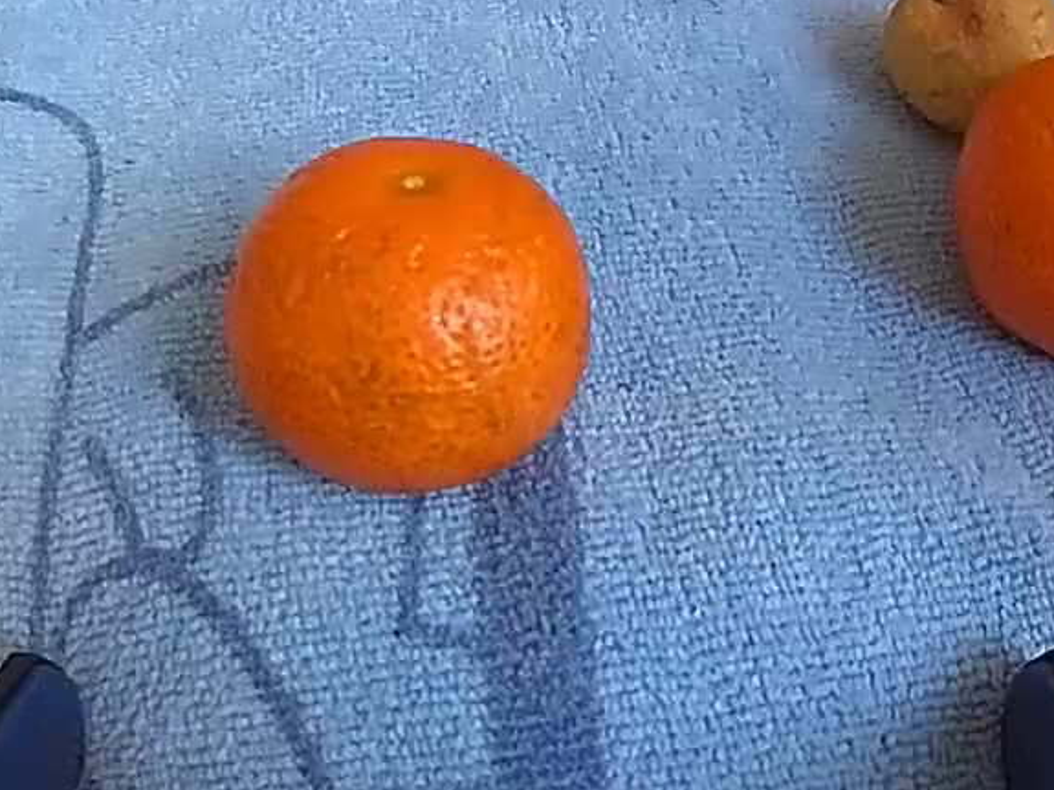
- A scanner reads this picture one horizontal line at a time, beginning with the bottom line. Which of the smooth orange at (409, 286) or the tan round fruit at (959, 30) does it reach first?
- the smooth orange
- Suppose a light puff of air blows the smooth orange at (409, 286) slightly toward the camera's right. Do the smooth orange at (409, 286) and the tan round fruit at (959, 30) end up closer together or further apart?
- closer together
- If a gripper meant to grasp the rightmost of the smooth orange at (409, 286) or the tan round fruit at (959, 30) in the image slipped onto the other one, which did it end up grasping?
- the smooth orange
